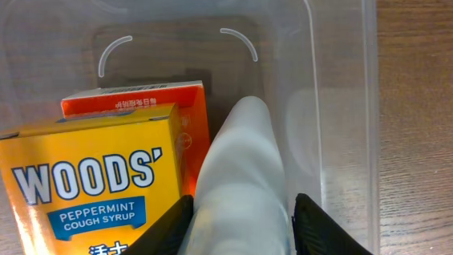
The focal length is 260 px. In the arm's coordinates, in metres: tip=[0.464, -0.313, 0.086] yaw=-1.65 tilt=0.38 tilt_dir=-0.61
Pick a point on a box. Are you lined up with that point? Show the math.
Box: at (90, 172)
Where the gripper would land: (220, 148)
Gap right in the image ≈ -0.050 m
Gap up in the image ≈ 0.016 m, after correcting for the viewing angle (in raw pixels, the point is below the landing spot)
Image right, in the arm's axes = (cos(yaw), sin(yaw)) = (cos(-1.65), sin(-1.65)) = (-0.079, -0.997)
Image up, in the arm's axes = (-sin(yaw), cos(yaw)) = (0.997, -0.079)
Move = gap right × image right + gap up × image up = -0.050 × (-0.079, -0.997) + 0.016 × (0.997, -0.079) = (0.020, 0.049) m
Target = tip + move = (0.464, -0.313) + (0.020, 0.049) = (0.484, -0.264) m
Distance to move = √(0.020² + 0.049²) = 0.053 m
Lined up (within 0.02 m)? 0.053 ≥ 0.02, so no
